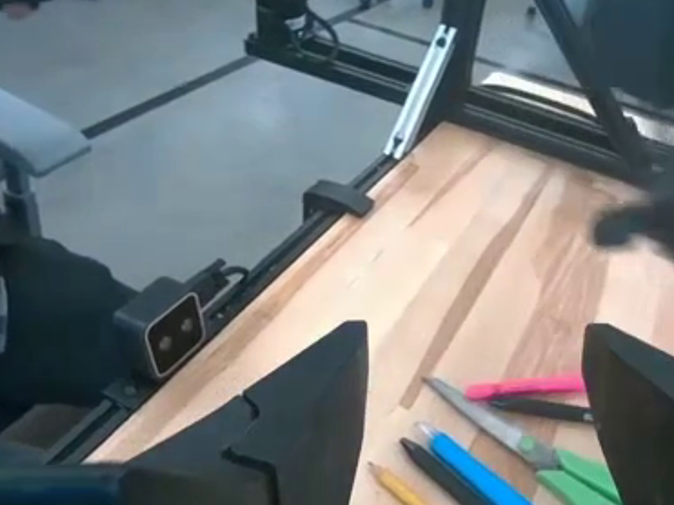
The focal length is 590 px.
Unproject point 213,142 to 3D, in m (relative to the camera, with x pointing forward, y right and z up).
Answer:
(2.219, -0.438, 0.400)

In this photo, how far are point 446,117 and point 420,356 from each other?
35.6 cm

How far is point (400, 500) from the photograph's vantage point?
1.082 ft

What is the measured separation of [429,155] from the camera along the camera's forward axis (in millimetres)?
616

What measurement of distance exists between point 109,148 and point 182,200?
1.359 feet

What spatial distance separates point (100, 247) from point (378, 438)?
1555 millimetres

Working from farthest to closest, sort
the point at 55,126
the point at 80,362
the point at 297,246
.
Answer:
the point at 55,126, the point at 80,362, the point at 297,246

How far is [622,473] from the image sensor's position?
3.35 inches

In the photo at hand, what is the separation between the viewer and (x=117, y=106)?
236.8 centimetres

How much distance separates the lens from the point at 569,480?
0.33 metres

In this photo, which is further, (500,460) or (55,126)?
(55,126)

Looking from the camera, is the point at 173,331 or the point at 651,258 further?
the point at 651,258

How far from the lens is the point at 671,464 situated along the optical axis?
0.232 feet

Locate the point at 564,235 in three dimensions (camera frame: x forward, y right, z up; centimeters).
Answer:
(52.1, 21.0, 1.6)

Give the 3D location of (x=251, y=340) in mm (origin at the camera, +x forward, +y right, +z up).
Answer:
(417, -56, -60)

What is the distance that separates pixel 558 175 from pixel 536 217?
8.9 cm

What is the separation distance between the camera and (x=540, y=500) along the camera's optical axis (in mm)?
330

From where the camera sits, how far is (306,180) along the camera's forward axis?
2.05 m

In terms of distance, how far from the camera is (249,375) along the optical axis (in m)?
0.40

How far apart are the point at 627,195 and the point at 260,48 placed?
19.00 inches

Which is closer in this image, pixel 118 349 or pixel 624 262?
pixel 118 349

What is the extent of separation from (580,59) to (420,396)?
38.1 cm

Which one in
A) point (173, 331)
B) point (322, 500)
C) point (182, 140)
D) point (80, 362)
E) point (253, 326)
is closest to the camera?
point (322, 500)
